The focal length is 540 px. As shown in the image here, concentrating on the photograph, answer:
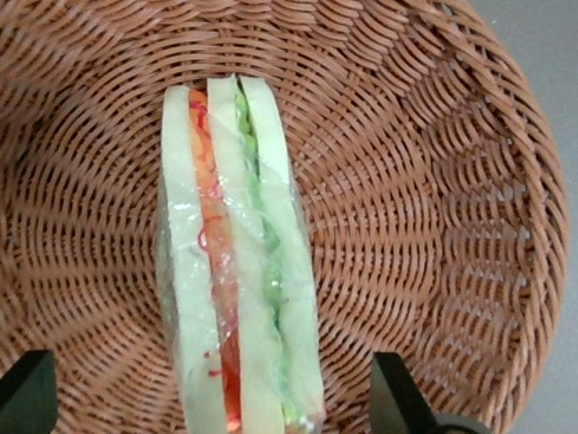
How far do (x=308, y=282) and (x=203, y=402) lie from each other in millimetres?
53

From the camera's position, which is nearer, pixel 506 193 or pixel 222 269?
pixel 222 269

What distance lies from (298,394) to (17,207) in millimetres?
176

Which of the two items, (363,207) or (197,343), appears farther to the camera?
(363,207)

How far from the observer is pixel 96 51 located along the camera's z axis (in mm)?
246

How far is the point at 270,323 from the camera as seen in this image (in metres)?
0.17

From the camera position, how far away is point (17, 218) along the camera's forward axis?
260mm

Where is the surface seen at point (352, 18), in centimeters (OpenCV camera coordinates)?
(2.8, -8.7, 23.4)

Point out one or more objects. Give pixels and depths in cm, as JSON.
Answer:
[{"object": "sandwich", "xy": [233, 301], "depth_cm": 17.7}]

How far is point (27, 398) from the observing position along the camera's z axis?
129mm

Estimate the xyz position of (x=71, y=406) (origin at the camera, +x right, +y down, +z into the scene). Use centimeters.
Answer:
(-11.1, 9.7, 27.2)

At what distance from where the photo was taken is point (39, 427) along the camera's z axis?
137 mm

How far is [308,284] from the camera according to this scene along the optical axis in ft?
0.62

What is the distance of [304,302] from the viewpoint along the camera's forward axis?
18.4cm

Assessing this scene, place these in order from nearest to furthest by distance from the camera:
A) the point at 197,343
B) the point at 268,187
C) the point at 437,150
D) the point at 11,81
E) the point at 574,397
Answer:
1. the point at 197,343
2. the point at 268,187
3. the point at 11,81
4. the point at 437,150
5. the point at 574,397

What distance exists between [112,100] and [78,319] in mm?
112

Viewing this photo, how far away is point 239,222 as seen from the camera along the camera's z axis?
0.636 ft

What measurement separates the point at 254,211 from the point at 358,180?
0.08m
